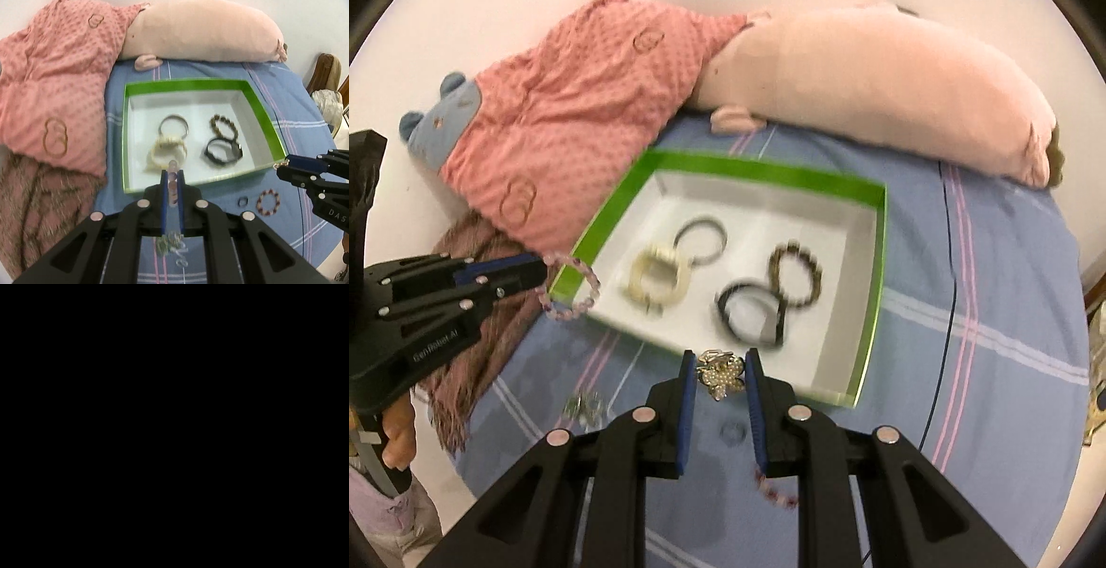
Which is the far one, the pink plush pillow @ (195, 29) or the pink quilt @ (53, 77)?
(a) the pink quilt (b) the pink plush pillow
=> (b)
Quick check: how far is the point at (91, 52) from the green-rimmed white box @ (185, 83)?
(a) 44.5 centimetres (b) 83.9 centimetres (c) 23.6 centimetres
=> (c)
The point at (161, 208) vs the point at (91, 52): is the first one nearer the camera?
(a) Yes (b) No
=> (a)
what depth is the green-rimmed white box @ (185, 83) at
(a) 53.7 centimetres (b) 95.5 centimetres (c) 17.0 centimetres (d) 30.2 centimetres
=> (d)
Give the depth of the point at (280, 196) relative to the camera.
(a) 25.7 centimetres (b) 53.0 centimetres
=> (a)
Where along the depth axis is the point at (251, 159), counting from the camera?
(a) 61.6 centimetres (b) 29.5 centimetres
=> (b)
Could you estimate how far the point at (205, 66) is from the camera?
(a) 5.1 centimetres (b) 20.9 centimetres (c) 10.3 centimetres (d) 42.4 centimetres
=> (d)
